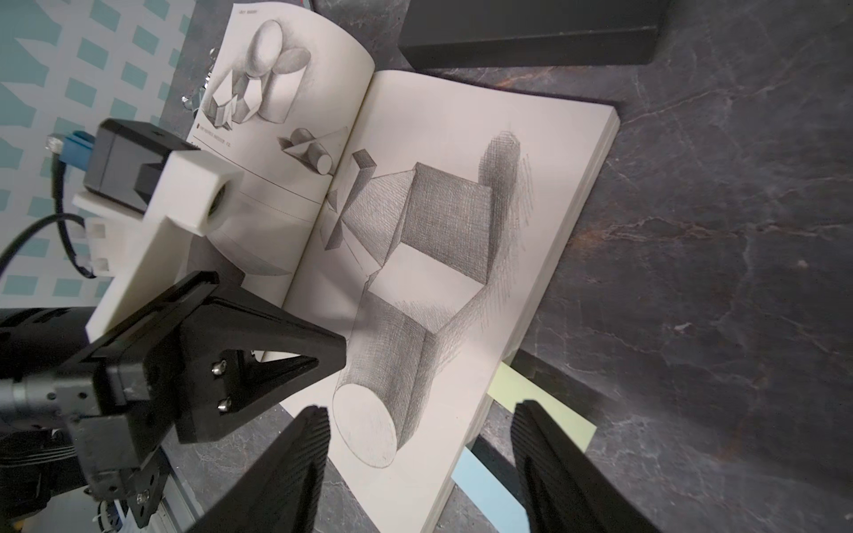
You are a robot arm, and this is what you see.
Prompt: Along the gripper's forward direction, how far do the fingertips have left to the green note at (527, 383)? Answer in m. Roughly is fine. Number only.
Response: 0.05

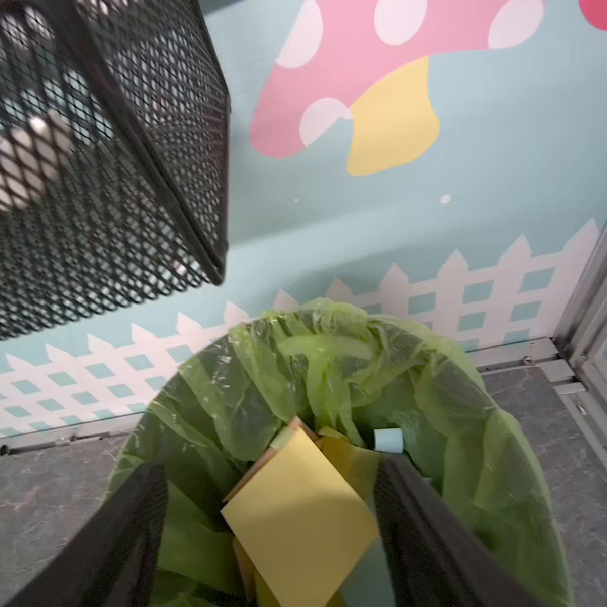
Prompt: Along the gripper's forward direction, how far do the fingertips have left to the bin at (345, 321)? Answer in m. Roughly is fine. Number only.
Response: 0.11

